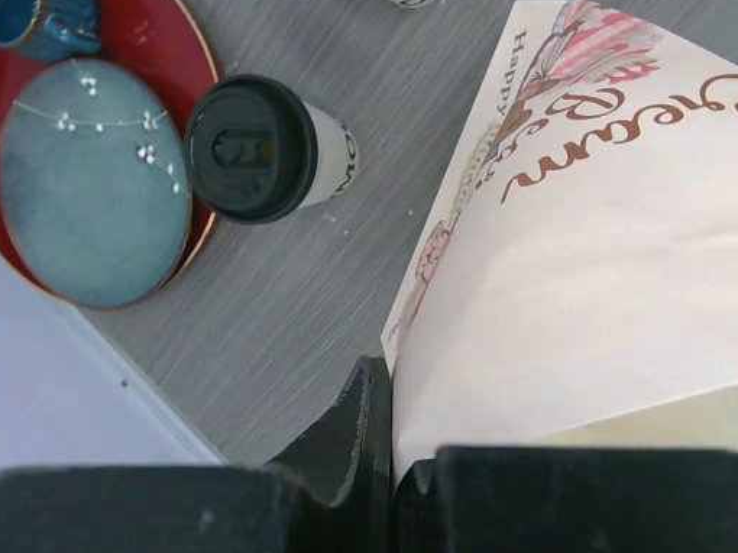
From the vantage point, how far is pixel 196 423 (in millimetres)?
540

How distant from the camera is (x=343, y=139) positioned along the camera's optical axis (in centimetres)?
40.2

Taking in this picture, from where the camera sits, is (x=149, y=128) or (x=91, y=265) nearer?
(x=149, y=128)

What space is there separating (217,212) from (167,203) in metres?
0.151

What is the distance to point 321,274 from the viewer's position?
46.7 centimetres

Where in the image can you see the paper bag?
[634, 277]

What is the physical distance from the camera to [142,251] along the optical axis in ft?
1.656

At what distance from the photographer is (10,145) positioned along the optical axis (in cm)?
52.7

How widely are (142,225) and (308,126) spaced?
9.36 inches

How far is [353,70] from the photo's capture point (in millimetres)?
432

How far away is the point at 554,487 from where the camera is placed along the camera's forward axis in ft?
0.107

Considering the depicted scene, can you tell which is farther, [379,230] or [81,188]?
[81,188]

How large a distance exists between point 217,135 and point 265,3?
16.8 cm

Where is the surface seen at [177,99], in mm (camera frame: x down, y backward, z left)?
(-147, -486, 159)

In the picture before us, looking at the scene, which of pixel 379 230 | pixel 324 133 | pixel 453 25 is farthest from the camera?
pixel 379 230

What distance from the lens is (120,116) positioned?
49.5 cm

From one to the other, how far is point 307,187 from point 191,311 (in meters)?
0.232

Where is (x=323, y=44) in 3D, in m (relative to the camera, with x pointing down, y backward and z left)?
(-0.176, -0.437, 0.034)
